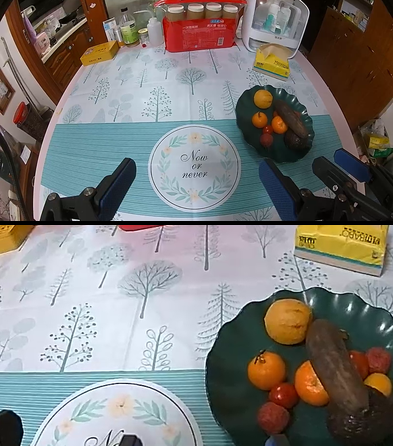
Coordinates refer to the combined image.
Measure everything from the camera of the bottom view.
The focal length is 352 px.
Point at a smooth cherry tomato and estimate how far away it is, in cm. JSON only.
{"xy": [284, 394], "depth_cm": 32.9}
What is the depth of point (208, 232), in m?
0.57
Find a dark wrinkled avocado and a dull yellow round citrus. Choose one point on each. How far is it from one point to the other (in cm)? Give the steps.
Dark wrinkled avocado: at (365, 423), depth ~ 26.9 cm
Dull yellow round citrus: at (288, 320), depth ~ 35.9 cm
Offset across the image ~ 10.4 cm
Depth offset = 35.9 - 26.9 = 9.0 cm
Straight-line distance = sqrt(offset across the image**2 + depth offset**2) = sqrt(10.4**2 + 9.0**2) = 13.8 cm
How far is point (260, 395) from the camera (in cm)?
35.1
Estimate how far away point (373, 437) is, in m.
0.27
